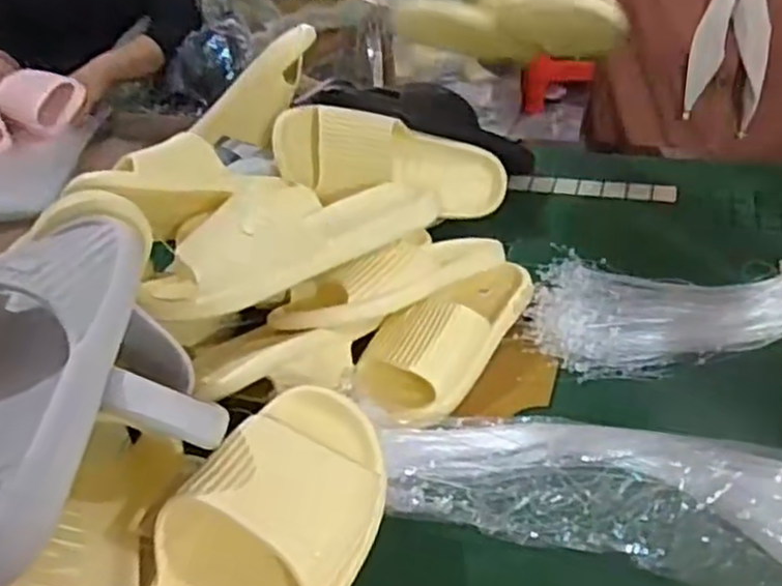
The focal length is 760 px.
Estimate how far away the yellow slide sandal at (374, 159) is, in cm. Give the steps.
Edges: (270, 146), (508, 180)
Physical size ~ 25.7 cm
Size in pixels = sqrt((508 - 270)**2 + (180 - 146)**2) = 240 px
Depth = focal length * physical size / size in pixels = 760 * 25.7 / 240 = 81.4 cm
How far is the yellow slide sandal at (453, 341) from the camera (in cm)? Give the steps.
Edges: (503, 262), (395, 422)
Physical size ~ 17.4 cm
Size in pixels = sqrt((503 - 395)**2 + (422 - 262)**2) = 193 px
Depth = focal length * physical size / size in pixels = 760 * 17.4 / 193 = 68.5 cm
